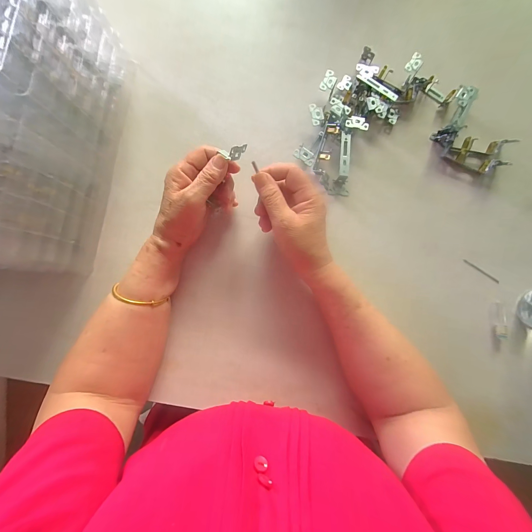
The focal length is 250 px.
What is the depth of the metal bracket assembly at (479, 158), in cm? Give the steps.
Edge pixels: (441, 158), (510, 163)
True size ≈ 10.3 cm
Apparent size = √((510 - 441)² + (163 - 158)²) = 69 px
Distance = focal length × true size / apparent size = 250 × 10.3 / 69 = 37.3 cm
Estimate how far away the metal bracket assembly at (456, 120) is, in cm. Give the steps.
Edge pixels: (474, 87), (440, 146)
True size ≈ 10.3 cm
Apparent size = √((474 - 440)² + (146 - 87)²) = 68 px
Distance = focal length × true size / apparent size = 250 × 10.3 / 68 = 37.9 cm
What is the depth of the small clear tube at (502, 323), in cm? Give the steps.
Edge pixels: (501, 302), (501, 340)
True size ≈ 5.5 cm
Apparent size = 340 - 302 = 38 px
Distance = focal length × true size / apparent size = 250 × 5.5 / 38 = 36.2 cm
